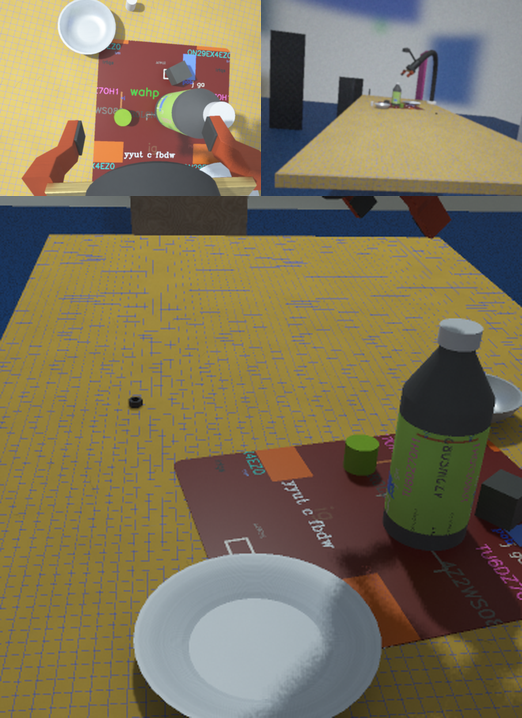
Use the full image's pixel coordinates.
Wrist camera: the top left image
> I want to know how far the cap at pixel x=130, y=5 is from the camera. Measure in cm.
The depth is 36.2 cm.
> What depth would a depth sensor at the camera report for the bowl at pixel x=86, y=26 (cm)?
Approximately 37.1 cm.
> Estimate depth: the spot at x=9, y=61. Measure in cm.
It's 36.0 cm away.
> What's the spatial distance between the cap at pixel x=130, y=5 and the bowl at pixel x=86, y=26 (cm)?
Roughly 9.0 cm in a straight line.
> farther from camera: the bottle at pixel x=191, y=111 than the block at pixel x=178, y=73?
no
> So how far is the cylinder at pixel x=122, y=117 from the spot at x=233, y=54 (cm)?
About 26.1 cm apart.
